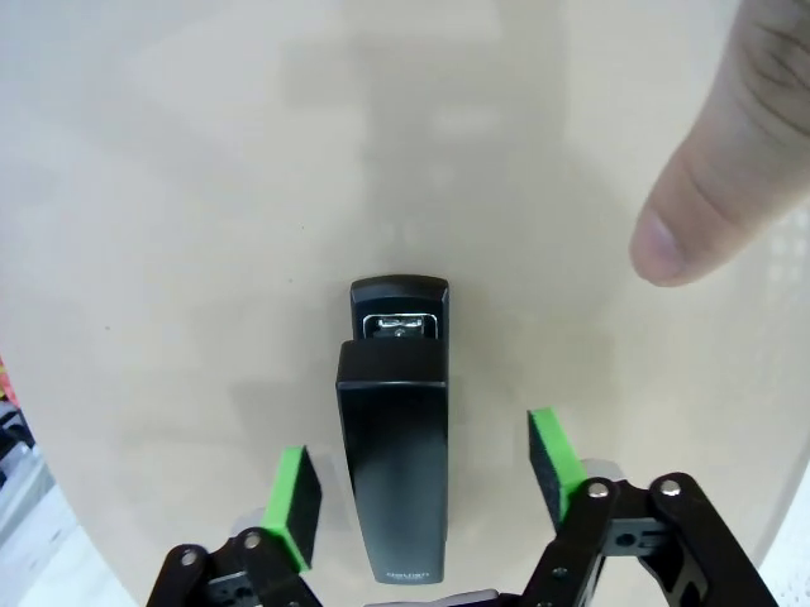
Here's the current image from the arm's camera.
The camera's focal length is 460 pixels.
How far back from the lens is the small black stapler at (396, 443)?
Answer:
12.4 cm
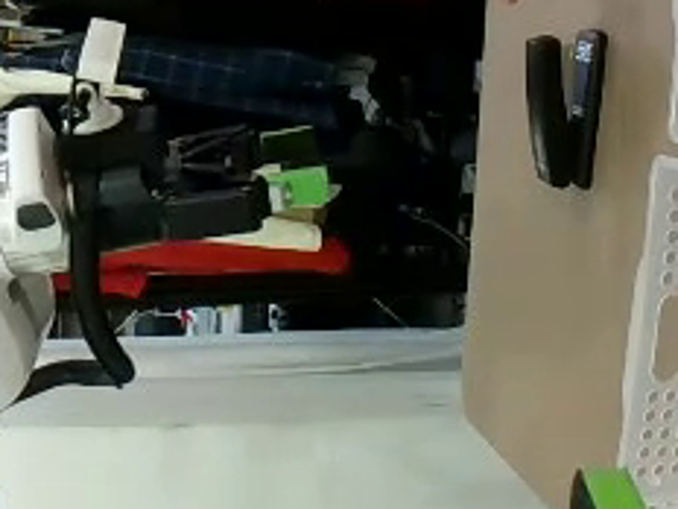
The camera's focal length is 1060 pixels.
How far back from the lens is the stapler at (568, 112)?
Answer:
77.9 cm
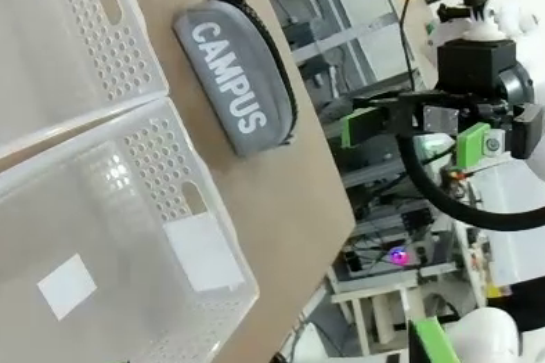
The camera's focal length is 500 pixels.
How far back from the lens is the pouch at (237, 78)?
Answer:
61.6 cm
